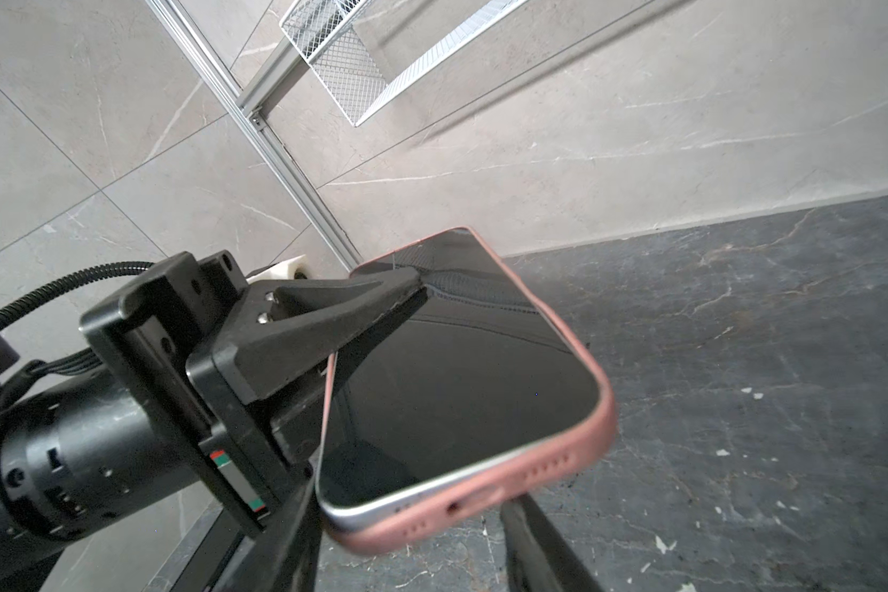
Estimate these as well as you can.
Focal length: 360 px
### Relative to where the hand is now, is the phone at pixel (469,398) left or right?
Right.

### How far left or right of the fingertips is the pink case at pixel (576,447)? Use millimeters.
33 mm right.

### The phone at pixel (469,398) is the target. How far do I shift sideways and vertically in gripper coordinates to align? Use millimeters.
15 mm right / 25 mm up.

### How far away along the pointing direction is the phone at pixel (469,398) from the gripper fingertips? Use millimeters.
Approximately 7 mm.

